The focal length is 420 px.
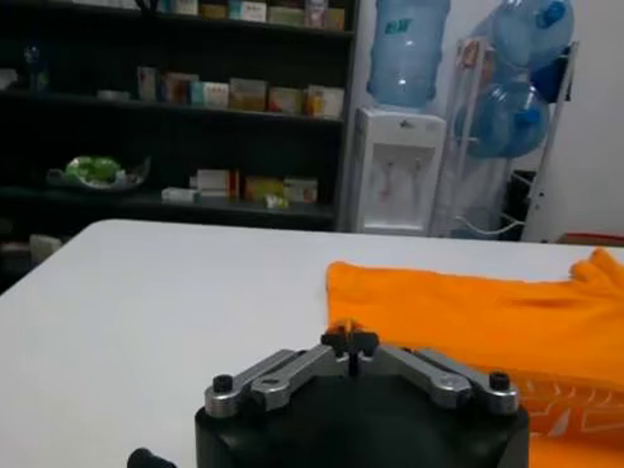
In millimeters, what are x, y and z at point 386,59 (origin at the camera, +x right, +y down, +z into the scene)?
(269, -624, 1499)

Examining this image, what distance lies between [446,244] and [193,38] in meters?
1.519

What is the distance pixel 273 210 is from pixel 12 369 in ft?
4.461

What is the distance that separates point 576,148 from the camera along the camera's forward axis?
6.214 ft

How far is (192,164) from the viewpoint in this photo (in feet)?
6.146

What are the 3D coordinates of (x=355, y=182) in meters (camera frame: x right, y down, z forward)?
(0.169, -0.199, 1.634)

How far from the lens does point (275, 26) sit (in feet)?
4.979

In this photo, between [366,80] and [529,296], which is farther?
[366,80]

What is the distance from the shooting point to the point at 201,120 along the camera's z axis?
5.939ft

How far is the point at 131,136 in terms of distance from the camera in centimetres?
182.3

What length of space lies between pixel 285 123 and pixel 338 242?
1334mm

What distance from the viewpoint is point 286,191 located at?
1791 mm

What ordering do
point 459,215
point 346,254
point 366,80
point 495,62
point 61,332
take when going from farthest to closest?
1. point 459,215
2. point 366,80
3. point 495,62
4. point 346,254
5. point 61,332

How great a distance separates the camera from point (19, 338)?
0.349 metres

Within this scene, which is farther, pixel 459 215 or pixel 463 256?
pixel 459 215

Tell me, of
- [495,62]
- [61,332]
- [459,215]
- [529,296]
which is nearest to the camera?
[61,332]

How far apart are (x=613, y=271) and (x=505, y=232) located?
4.408ft

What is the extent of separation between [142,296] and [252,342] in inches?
5.25

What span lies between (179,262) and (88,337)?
0.505ft

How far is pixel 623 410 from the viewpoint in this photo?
0.251 metres

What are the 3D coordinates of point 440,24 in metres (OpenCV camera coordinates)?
(0.454, -0.737, 1.471)

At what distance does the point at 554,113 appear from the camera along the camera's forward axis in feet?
4.970

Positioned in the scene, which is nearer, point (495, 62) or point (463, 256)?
point (463, 256)
